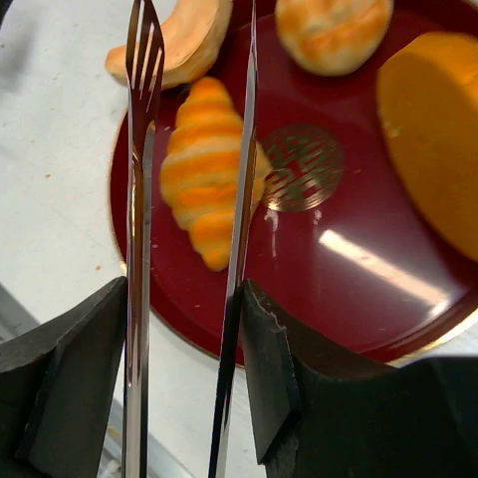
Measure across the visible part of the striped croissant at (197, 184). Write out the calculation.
Real size: about 13.5 cm
Endpoints: (192, 245), (208, 76)
Size in the image = sqrt((208 - 192)^2 + (245 - 76)^2) = 170 px
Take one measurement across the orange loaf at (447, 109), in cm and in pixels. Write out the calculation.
Real size: about 11.5 cm
Endpoints: (447, 33), (447, 241)
Size in the image = 241 - 33 = 208 px
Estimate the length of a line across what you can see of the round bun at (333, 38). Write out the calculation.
Real size: about 7.1 cm
Endpoints: (279, 38), (382, 38)
Size in the image = 382 - 279 = 103 px
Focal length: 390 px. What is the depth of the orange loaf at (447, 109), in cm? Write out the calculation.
Distance = focal length * real size / size in the image = 390 * 11.5 / 208 = 21.6 cm
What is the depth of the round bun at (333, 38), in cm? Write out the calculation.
Distance = focal length * real size / size in the image = 390 * 7.1 / 103 = 26.9 cm
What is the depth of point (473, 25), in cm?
25.5
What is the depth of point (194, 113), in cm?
29.2
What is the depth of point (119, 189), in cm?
33.5
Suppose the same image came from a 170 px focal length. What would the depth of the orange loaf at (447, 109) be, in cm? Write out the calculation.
Distance = focal length * real size / size in the image = 170 * 11.5 / 208 = 9.4 cm
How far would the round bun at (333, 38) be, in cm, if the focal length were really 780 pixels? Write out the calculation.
Distance = focal length * real size / size in the image = 780 * 7.1 / 103 = 53.8 cm
